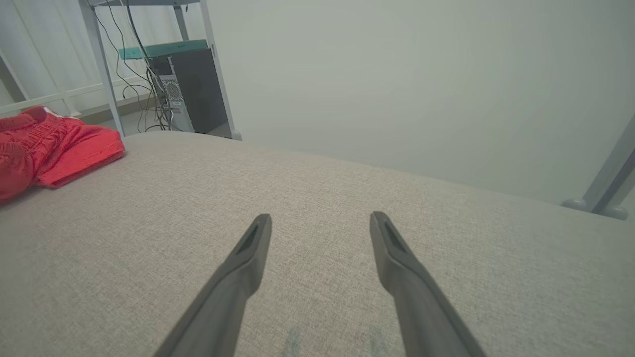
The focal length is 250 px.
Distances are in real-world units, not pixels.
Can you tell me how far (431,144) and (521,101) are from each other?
168 millimetres

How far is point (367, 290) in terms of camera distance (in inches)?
6.59

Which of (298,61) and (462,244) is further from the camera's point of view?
(298,61)

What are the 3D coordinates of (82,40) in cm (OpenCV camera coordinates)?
(-128.0, -74.8, 128.1)

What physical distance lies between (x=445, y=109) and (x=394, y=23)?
19.6cm

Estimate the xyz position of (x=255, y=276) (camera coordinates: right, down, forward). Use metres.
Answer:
(-0.020, 0.033, 0.081)

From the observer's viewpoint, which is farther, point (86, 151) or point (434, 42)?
point (434, 42)

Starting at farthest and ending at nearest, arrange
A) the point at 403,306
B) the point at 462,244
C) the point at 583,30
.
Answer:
1. the point at 583,30
2. the point at 462,244
3. the point at 403,306

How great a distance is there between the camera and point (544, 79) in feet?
1.30

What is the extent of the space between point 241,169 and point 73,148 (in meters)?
0.27

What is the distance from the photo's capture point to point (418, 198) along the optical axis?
267 millimetres

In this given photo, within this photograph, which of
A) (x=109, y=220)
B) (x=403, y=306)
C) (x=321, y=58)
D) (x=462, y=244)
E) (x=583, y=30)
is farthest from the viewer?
(x=321, y=58)

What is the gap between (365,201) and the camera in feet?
0.85

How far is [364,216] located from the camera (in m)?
0.23

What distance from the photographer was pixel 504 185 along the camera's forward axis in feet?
1.65

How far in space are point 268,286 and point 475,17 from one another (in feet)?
1.70

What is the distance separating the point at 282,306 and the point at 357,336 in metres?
0.05

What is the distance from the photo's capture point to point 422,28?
0.45 m

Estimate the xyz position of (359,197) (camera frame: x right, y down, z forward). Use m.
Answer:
(0.048, 0.022, 0.267)

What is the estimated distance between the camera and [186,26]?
126.1cm

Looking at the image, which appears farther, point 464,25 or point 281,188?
point 464,25

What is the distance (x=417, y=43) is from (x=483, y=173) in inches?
11.69

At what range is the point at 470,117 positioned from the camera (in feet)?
1.56
